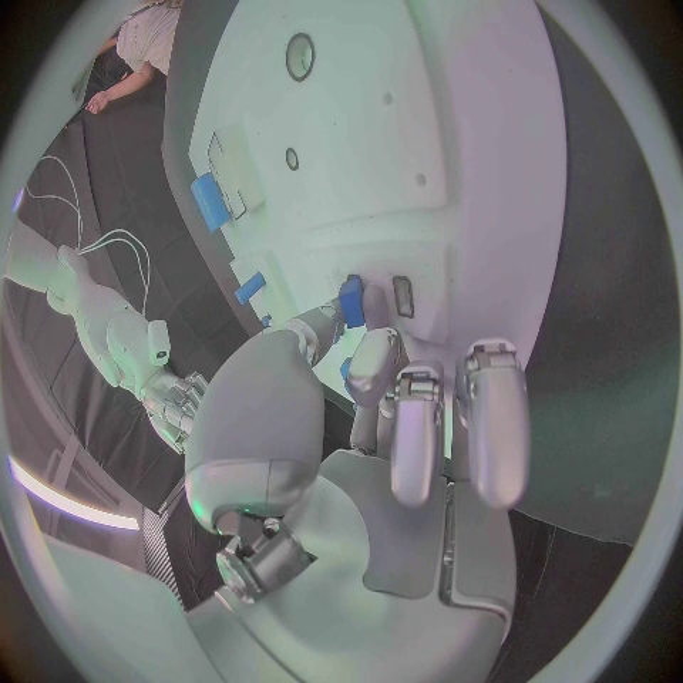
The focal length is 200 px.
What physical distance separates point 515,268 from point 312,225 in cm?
12.3

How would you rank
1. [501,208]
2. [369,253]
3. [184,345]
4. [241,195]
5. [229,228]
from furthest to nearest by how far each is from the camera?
[184,345] > [229,228] > [241,195] > [369,253] > [501,208]

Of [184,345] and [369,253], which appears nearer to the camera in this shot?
[369,253]

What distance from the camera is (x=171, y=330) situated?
2.436ft

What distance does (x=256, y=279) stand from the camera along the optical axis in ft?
0.70

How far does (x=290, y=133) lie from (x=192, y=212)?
43.0 centimetres

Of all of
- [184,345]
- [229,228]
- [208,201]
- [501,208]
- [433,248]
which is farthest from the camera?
[184,345]

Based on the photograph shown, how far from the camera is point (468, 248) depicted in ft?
0.25

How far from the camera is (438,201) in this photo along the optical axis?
6.7 cm

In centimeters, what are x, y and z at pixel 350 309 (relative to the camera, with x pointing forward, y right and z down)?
(12.0, 0.4, -1.8)

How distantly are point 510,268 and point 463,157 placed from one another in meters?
0.04

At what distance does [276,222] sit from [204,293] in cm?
97.1

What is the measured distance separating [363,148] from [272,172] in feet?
0.28

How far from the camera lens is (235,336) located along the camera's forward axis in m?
1.08

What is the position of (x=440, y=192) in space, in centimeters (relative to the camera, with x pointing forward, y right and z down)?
(6.5, 3.9, -5.0)

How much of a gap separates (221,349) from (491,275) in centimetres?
124.5

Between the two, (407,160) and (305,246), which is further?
(305,246)

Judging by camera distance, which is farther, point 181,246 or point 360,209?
point 181,246

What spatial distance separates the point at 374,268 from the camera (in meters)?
0.11

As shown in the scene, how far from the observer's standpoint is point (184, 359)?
835 millimetres

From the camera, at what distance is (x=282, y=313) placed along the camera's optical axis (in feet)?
0.81

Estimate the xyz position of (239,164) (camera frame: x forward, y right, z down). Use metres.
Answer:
(0.123, -0.089, -0.123)

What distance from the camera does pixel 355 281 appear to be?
4.82 inches
